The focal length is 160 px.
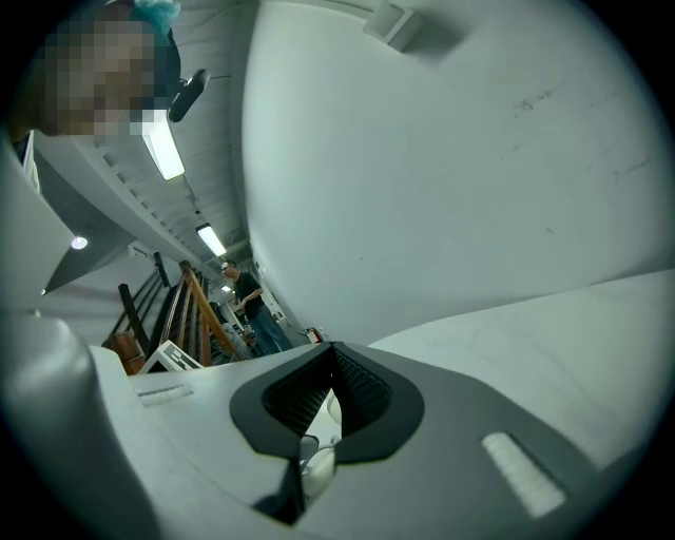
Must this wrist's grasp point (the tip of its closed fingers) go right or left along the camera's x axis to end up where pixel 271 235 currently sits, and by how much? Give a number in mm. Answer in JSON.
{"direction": "left", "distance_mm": 617}

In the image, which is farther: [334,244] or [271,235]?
[271,235]

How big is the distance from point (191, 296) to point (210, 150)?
210.9 cm

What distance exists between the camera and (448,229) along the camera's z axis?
0.953 feet

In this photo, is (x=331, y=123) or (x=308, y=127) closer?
(x=331, y=123)

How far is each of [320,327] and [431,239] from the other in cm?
163.2

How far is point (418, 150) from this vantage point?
253 mm

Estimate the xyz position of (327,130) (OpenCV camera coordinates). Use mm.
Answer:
(-32, -404, 379)

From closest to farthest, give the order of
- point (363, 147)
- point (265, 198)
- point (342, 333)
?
point (363, 147) < point (265, 198) < point (342, 333)

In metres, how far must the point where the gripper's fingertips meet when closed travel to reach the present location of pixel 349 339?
1.151

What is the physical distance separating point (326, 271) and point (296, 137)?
0.637 meters

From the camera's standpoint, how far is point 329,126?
36.5 cm

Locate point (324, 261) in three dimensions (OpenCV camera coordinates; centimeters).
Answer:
(-7.2, -3.9, 81.7)

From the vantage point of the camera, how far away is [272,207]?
104.0 centimetres

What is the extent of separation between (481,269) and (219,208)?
9.706ft

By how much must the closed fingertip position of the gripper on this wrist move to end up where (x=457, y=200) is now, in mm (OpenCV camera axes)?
(233, -182, 143)

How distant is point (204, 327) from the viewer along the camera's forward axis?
1923 millimetres

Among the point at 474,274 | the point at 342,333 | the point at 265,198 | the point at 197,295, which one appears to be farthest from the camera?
the point at 197,295

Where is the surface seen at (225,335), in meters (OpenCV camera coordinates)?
(-1.920, 1.145, 2.263)

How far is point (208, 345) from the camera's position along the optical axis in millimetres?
1706

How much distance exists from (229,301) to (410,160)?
18.326ft

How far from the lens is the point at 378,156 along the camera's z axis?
0.324 metres

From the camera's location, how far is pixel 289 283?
1792mm

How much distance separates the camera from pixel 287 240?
1127 mm

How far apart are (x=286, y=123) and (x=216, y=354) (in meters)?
2.662

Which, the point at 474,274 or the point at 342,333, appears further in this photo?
the point at 342,333

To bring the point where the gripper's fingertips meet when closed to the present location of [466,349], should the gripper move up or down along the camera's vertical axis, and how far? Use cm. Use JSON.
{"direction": "down", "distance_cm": 9.8}
